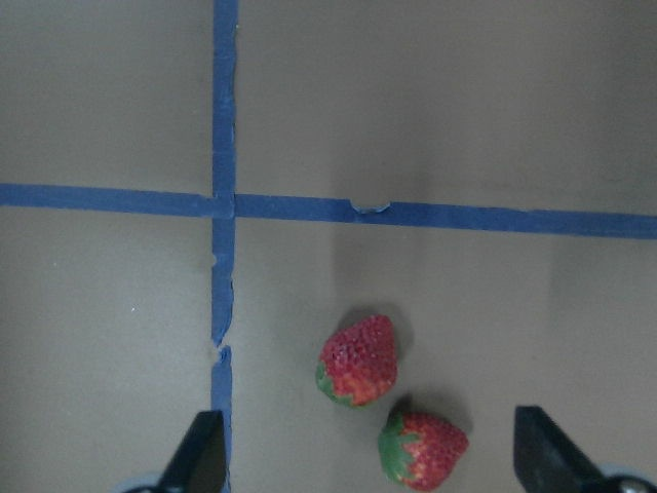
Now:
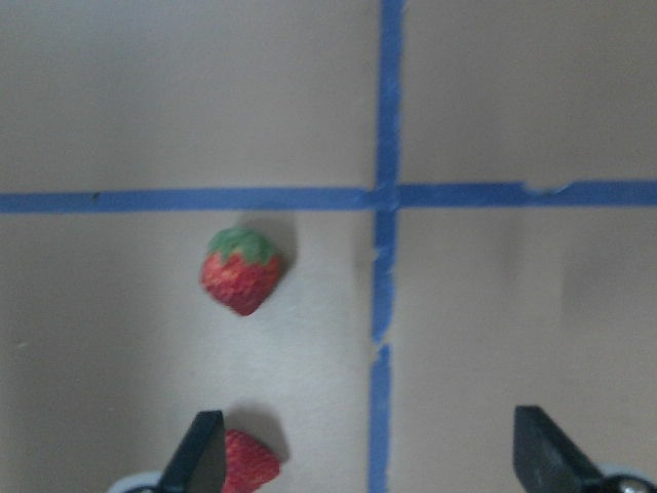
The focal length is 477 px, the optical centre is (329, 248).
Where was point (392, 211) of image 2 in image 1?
[229, 218]
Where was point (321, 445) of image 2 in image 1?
[163, 439]
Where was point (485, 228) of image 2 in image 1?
[314, 240]
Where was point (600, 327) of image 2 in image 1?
[413, 333]
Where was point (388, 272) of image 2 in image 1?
[226, 277]
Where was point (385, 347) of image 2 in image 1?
[225, 349]
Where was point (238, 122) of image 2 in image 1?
[77, 121]
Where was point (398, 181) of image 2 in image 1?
[234, 191]
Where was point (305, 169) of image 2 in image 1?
[145, 174]
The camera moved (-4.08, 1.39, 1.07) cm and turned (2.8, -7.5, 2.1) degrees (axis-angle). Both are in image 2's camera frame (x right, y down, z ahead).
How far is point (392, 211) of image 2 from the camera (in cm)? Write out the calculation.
Same point in image 1: (229, 218)
Lens distortion: small
With the camera's turn undone = (229, 218) rotated by (-2.8, 7.5, -2.1) degrees = (292, 244)
Parallax in x = 292 - 392 = -100 px
Pixels from centre = 292 - 329 = -37 px
Depth = (focal length * move right - pixels from centre * move ahead) / parallax = (477 * (-4.08) - (-37) * 1.07) / (-100) = (-1946.16 - (-39.59)) / (-100) = -1906.57 / (-100) = 19.1 cm
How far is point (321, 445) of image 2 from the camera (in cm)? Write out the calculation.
Same point in image 1: (163, 439)
Lens distortion: small
With the camera's turn undone = (163, 439) rotated by (-2.8, 7.5, -2.1) degrees = (235, 464)
Parallax in x = 235 - 321 = -86 px
Pixels from centre = 235 - 329 = -94 px
Depth = (focal length * move right - pixels from centre * move ahead) / parallax = (477 * (-4.08) - (-94) * 1.07) / (-86) = (-1946.16 - (-100.58)) / (-86) = -1845.58 / (-86) = 21.5 cm
